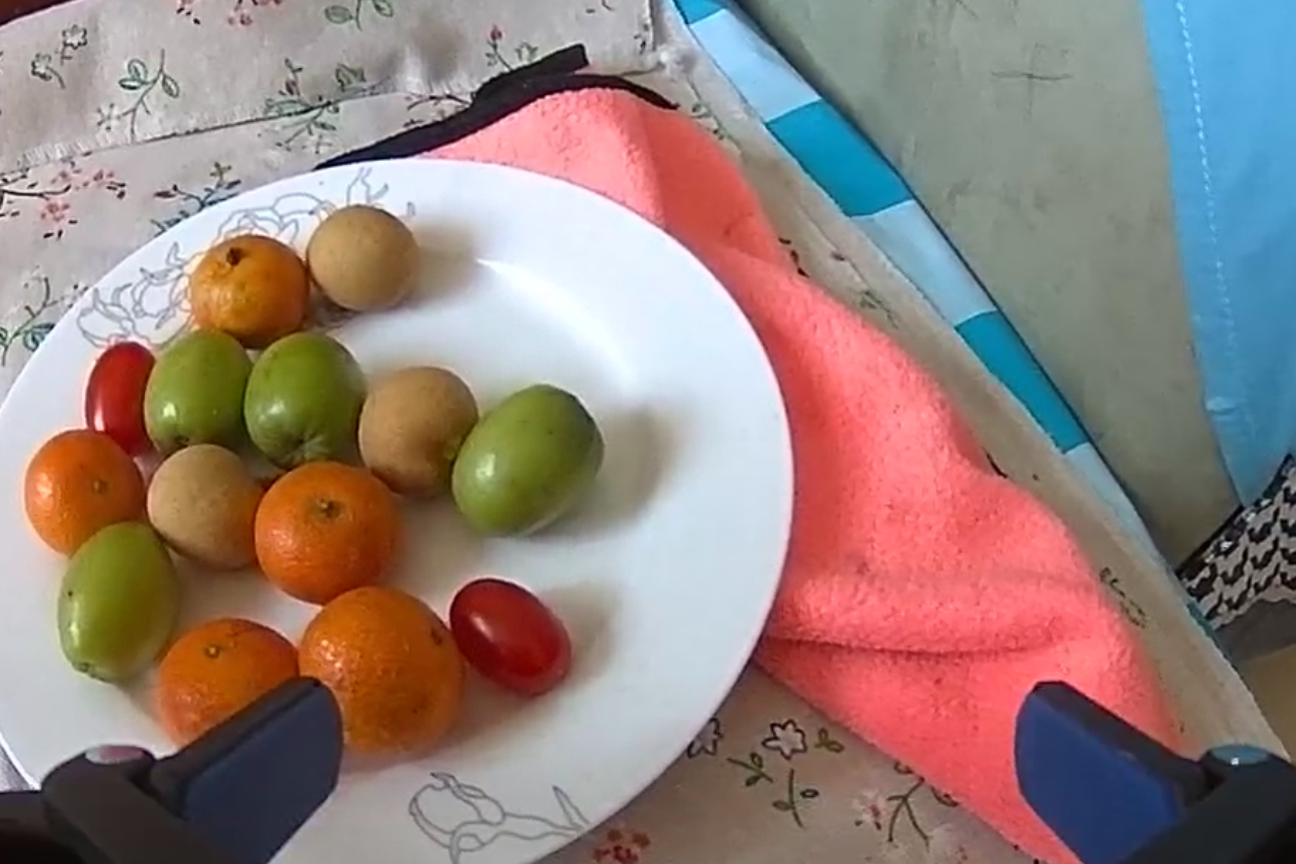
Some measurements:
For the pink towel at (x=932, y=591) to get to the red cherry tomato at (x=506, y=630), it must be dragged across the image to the left.
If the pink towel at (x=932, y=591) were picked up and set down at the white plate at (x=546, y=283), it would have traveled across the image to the left.
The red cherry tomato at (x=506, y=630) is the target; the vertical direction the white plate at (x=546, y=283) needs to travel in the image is down.
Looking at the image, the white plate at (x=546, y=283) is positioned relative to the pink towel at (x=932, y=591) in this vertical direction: up.
